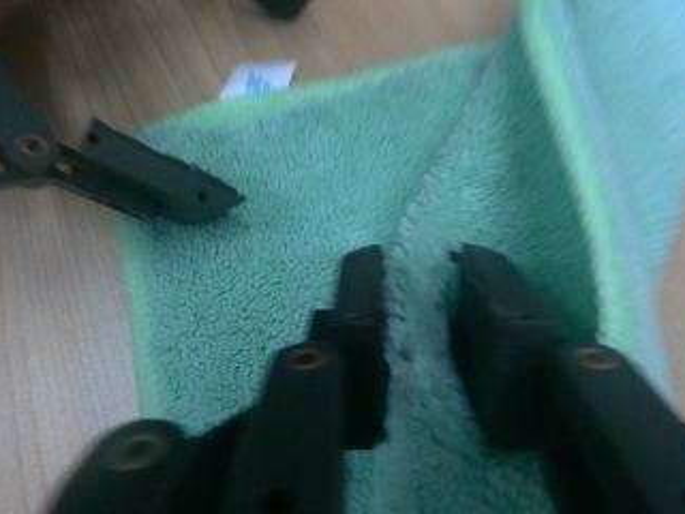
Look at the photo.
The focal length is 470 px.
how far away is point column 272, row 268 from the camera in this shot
13.9 cm
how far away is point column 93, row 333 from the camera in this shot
14.1 cm
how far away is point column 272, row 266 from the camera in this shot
13.9 cm
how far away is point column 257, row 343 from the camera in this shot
11.5 cm
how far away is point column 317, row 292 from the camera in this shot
11.9 cm
